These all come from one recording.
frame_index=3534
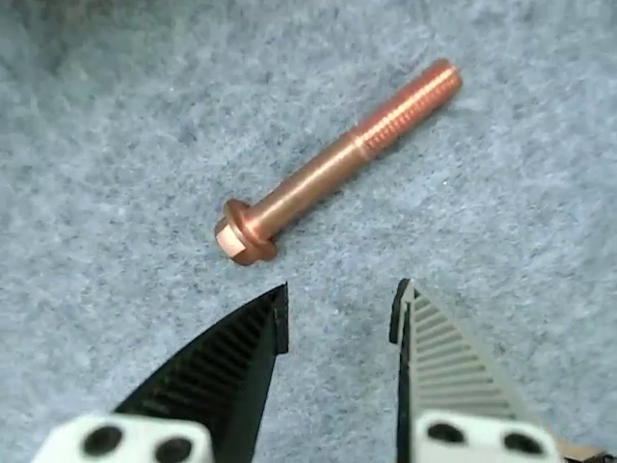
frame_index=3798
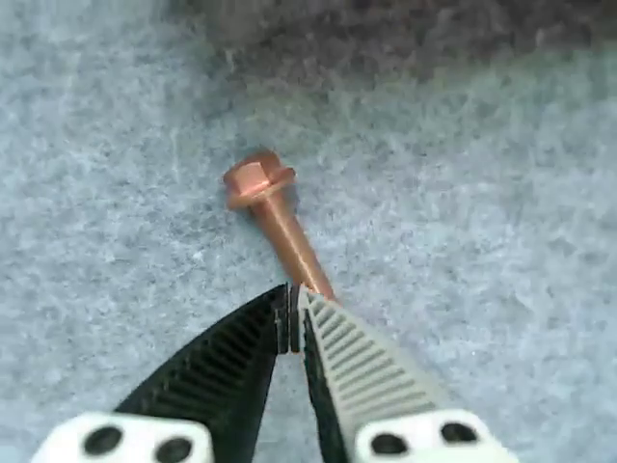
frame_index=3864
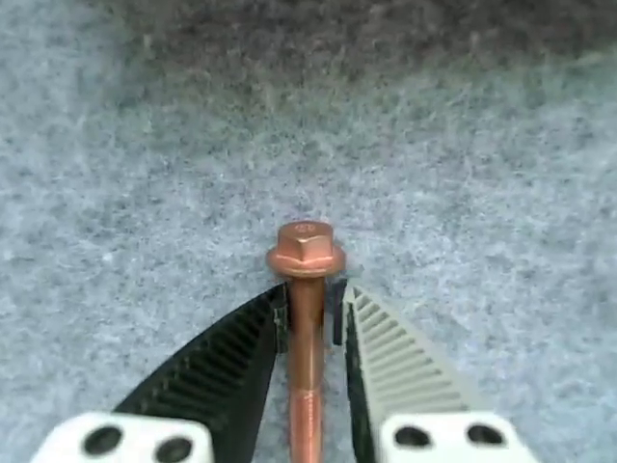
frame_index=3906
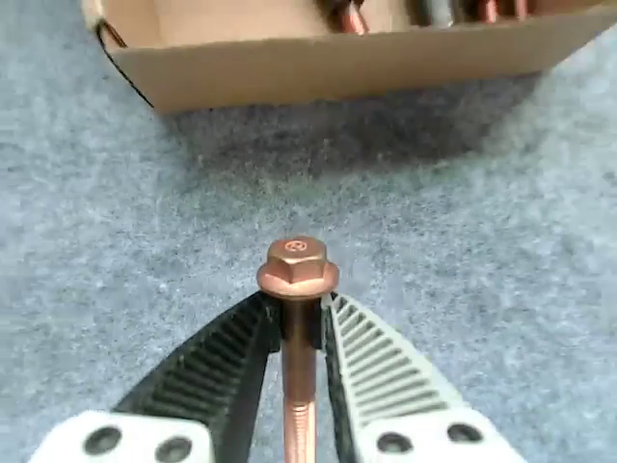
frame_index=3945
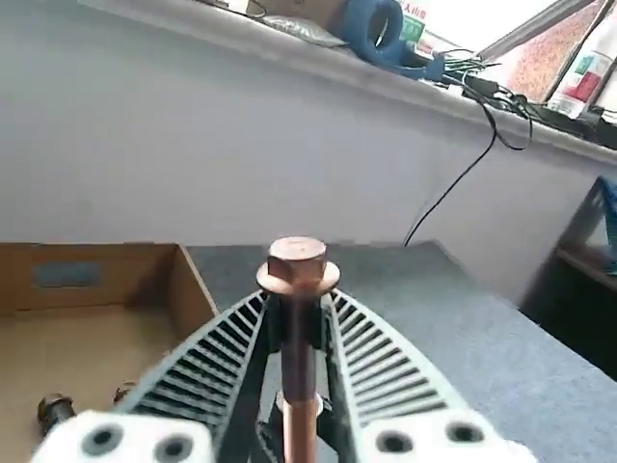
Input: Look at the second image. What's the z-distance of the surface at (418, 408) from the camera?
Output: 7.9 cm
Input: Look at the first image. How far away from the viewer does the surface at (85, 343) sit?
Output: 14.8 cm
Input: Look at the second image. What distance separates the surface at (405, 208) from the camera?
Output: 11.9 cm
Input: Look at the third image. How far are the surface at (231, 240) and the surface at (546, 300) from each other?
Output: 8.6 cm
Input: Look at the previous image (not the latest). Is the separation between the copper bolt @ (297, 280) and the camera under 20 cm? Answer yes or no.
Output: yes
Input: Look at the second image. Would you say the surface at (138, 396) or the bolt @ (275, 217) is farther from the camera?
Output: the bolt @ (275, 217)
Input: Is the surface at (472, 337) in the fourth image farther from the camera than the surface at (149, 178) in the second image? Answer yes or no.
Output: yes
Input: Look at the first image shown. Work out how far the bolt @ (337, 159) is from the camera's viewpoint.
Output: 10.8 cm
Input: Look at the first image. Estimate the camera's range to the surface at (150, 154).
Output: 11.3 cm
